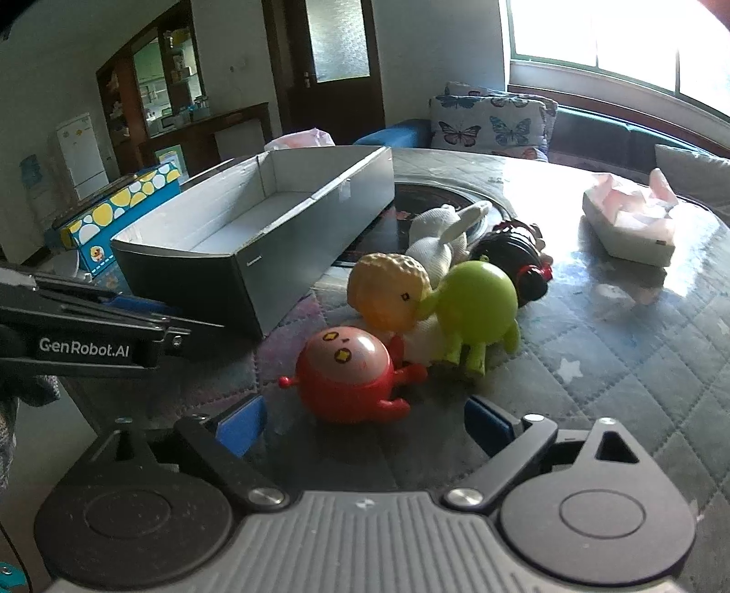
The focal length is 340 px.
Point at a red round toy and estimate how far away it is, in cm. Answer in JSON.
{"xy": [346, 377], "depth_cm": 14.7}
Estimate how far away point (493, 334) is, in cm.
17.6
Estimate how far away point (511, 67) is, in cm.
178.8
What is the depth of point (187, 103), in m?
2.57
